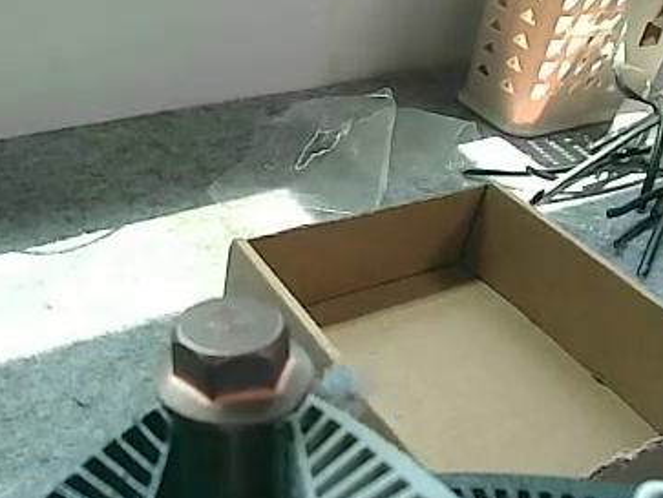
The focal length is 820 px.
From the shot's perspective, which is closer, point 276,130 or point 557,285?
point 557,285

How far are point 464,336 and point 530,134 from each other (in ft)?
0.79

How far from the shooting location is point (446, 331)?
0.40 m

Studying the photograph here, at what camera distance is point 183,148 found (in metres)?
0.50

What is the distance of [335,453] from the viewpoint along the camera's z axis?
0.317 ft

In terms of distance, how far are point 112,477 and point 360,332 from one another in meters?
0.29

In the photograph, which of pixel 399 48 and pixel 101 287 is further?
pixel 399 48

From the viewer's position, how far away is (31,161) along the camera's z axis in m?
0.46

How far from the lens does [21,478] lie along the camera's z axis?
287 millimetres

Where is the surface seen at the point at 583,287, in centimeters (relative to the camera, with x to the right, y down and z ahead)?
(11.3, 1.8, 38.4)

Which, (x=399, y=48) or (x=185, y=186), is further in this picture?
(x=399, y=48)

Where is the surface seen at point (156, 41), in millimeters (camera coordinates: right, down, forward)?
(-108, -128, 504)

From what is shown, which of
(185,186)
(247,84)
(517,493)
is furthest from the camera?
(247,84)

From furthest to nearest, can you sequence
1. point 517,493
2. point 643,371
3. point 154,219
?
point 154,219
point 643,371
point 517,493

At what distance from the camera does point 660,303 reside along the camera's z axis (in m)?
0.36

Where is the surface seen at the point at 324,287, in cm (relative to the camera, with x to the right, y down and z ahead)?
(-0.3, 1.8, 39.2)

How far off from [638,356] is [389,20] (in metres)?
0.34

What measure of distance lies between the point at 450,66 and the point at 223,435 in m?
0.61

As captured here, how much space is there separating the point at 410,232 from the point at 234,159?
0.14 meters

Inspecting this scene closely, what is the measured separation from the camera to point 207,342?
9.9 centimetres

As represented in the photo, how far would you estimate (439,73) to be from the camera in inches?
25.88

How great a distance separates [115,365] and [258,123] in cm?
24.4

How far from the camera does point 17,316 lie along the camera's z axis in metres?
0.36
